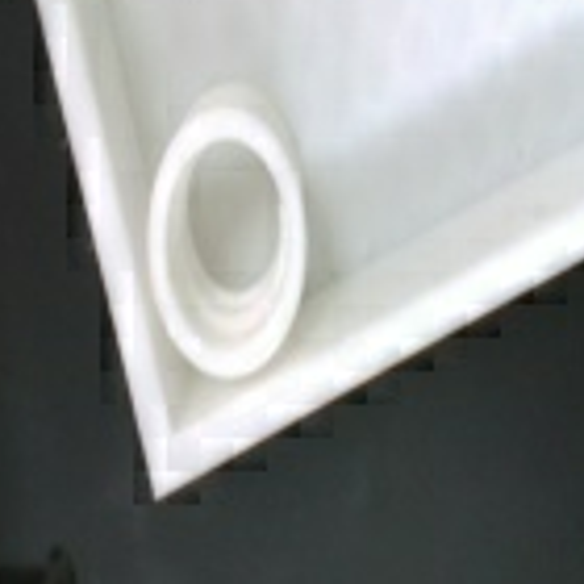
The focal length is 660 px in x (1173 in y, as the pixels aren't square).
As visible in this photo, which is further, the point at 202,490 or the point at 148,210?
the point at 202,490

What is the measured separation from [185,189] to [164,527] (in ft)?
0.198

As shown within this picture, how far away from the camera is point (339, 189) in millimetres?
156

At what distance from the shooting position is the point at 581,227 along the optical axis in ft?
0.432

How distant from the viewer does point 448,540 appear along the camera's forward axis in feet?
0.584

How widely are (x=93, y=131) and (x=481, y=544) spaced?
0.117 meters

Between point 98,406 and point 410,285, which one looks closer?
point 410,285

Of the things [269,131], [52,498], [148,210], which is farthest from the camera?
[52,498]

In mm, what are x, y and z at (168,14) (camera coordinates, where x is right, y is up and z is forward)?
(-28, 35, 148)

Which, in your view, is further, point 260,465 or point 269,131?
point 260,465

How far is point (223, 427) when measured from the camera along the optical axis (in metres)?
0.139

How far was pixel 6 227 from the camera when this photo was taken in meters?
0.161

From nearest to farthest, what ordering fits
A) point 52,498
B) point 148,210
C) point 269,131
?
point 269,131 → point 148,210 → point 52,498

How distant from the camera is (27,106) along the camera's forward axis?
0.156 m

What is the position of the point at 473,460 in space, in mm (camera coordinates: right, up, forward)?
(48, -25, 174)

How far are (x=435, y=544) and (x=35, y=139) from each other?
11.7cm

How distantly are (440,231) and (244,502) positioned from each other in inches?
2.55

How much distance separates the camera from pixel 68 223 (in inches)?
6.34

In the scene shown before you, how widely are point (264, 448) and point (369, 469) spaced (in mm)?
28

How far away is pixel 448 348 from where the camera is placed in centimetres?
16.9

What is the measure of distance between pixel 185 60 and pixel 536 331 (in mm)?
96

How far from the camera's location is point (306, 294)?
16.0cm

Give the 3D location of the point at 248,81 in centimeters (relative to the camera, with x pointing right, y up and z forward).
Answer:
(-1.0, 2.7, 15.1)
